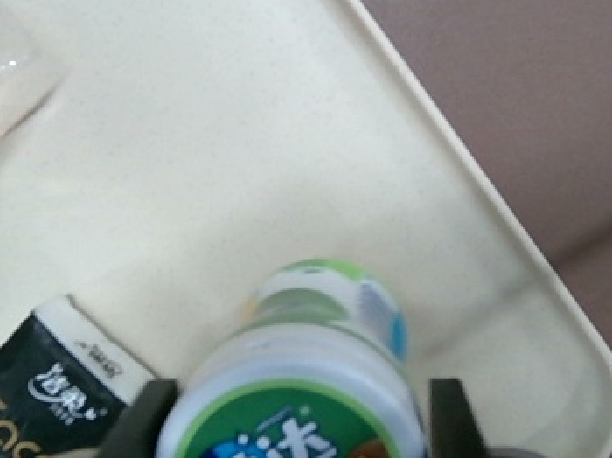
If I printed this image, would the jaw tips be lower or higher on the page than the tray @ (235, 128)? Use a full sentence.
The jaw tips are lower in the image.
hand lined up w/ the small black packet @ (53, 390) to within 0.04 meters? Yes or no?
no
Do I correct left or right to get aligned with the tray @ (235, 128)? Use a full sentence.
To bring the tool in line with the tray @ (235, 128), nudge it left.
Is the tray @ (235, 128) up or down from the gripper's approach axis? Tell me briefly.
It's up in the gripper's frame.
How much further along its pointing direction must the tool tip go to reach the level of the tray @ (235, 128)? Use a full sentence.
The axial distance from the jaws to the tray @ (235, 128) is 7.6 centimeters.
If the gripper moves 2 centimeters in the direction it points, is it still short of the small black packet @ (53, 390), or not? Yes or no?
yes
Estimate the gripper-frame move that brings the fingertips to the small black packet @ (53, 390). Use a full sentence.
It's 8.2 centimeters to the left, 2.0 centimeters down and 4.8 centimeters forward.
